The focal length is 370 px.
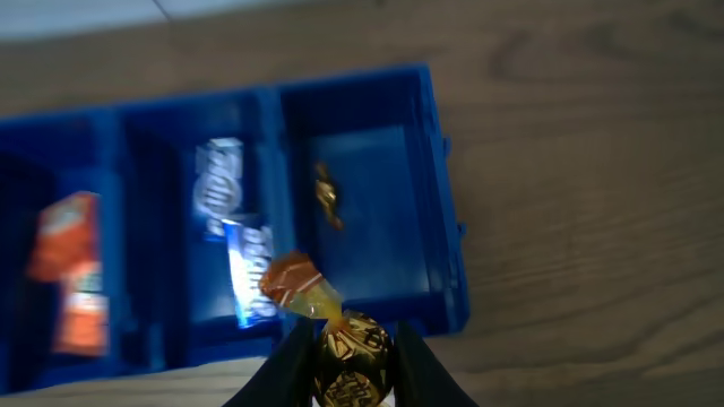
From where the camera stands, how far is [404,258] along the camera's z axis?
0.28 meters

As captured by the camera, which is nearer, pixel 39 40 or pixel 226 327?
pixel 226 327

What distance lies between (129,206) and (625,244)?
1.164 feet

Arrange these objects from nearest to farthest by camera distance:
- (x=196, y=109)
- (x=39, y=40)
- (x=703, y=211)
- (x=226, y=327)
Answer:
(x=196, y=109) < (x=226, y=327) < (x=703, y=211) < (x=39, y=40)

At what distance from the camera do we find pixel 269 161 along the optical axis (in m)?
0.22

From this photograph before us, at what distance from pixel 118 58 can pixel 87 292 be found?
0.20 meters

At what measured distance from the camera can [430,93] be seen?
22.2cm

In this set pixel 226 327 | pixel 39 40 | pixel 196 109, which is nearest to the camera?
pixel 196 109

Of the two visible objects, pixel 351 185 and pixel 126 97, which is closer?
pixel 351 185

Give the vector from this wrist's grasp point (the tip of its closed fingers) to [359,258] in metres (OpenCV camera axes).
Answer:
(-0.001, 0.009, 0.184)

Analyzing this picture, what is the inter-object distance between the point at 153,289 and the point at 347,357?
0.655ft

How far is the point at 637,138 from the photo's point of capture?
0.31 metres

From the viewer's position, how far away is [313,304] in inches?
3.43

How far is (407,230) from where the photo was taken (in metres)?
0.28

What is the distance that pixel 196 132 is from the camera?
26.2 centimetres

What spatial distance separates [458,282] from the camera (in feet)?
0.68

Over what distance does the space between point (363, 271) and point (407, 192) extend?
0.07m

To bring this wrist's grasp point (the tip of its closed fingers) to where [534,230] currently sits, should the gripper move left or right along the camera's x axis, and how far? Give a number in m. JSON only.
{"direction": "right", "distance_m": 0.138}

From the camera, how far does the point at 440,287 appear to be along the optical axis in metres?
0.24

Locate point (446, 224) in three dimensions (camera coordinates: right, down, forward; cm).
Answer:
(4.8, 1.0, 20.7)

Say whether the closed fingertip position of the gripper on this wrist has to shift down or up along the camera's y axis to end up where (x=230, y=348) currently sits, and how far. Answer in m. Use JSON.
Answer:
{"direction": "down", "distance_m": 0.065}

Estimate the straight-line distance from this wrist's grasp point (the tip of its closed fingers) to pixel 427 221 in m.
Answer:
0.16

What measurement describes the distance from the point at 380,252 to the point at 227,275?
0.12m

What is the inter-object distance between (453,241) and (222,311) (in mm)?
179

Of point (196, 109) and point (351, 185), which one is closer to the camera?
point (196, 109)

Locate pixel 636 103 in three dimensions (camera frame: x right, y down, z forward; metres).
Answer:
(0.236, -0.089, 0.314)

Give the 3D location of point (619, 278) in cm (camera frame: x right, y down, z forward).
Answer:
(20.1, 5.6, 28.5)
